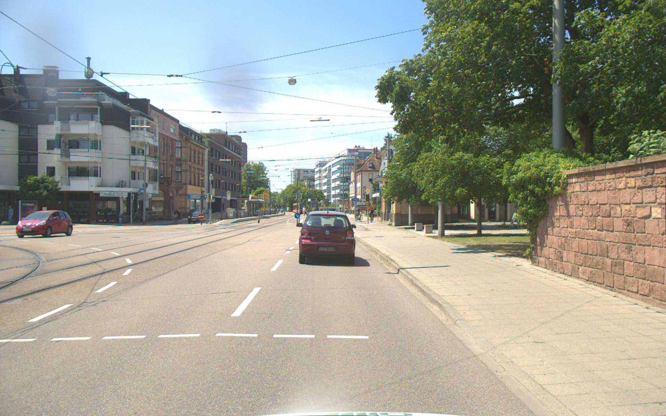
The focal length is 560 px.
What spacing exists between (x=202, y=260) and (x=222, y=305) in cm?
911

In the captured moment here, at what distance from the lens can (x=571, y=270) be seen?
11.1 meters

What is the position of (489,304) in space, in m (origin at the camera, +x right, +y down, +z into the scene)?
(2.34, 1.47, 8.66)

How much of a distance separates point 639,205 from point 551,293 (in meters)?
1.91

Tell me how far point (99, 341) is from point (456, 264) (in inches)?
382

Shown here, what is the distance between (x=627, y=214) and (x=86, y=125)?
58673 millimetres

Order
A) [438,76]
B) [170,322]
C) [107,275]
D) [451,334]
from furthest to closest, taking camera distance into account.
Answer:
[438,76], [107,275], [170,322], [451,334]

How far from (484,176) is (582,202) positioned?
746 inches

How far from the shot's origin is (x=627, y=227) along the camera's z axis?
29.7ft

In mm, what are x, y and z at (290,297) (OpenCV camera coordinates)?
(-847, 1555, 9864)

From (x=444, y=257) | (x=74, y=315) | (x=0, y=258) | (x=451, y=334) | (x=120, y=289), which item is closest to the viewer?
(x=451, y=334)

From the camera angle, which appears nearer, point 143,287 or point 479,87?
point 143,287

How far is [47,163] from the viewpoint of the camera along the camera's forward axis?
6002 cm

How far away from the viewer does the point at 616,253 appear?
9.37 meters

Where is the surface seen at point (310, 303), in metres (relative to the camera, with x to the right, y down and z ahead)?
(-0.47, 1.57, 9.32)

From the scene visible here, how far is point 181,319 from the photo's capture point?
25.8 feet

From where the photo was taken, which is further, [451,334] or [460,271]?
[460,271]

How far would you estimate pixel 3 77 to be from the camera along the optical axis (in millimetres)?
60607

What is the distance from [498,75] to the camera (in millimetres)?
18703

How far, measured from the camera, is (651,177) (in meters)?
8.36

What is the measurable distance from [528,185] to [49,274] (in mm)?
12240

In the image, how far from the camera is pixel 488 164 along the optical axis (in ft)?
92.8

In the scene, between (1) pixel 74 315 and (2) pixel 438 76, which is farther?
(2) pixel 438 76
